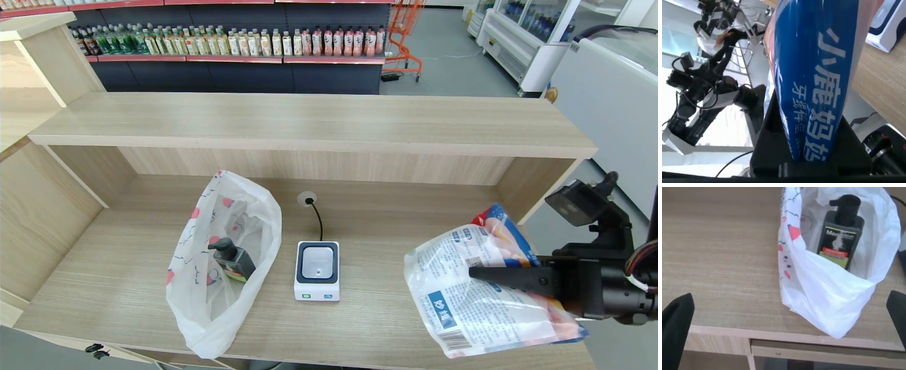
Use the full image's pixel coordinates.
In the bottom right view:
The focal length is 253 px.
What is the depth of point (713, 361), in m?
0.971
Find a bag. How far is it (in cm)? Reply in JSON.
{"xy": [827, 291], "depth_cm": 31.5}
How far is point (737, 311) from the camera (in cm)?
41.0
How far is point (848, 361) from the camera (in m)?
0.498
